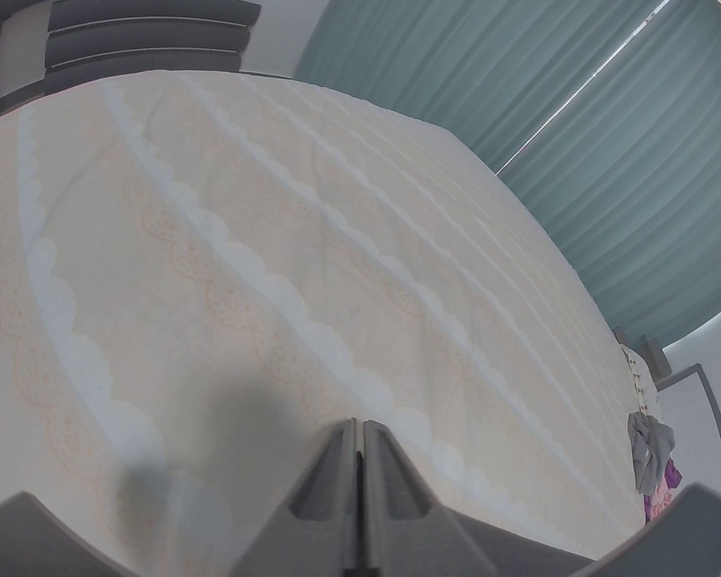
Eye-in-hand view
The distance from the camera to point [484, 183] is 60.4cm.
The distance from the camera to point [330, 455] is 6.7cm.
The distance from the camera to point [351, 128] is 29.2cm.
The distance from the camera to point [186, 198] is 11.2cm.
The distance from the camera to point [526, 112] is 98.4cm.
